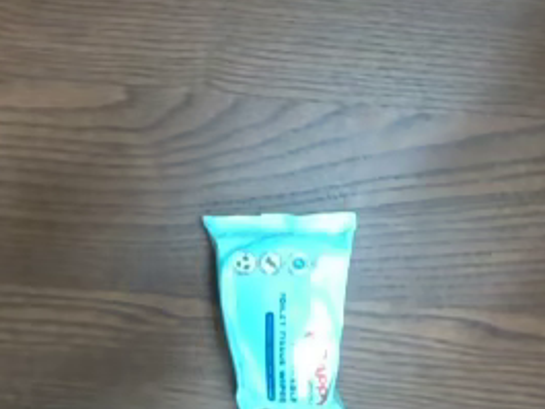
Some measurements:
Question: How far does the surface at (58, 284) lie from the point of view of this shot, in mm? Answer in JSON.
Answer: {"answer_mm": 389}

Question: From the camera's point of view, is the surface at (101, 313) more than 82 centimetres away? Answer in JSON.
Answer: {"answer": false}

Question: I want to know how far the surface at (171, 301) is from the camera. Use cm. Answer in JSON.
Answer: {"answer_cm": 39.6}

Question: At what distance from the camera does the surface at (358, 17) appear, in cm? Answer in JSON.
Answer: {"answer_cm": 41.6}

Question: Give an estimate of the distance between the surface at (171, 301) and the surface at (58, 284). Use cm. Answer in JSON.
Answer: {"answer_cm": 6.8}

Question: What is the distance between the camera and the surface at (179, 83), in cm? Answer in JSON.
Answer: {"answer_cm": 40.3}

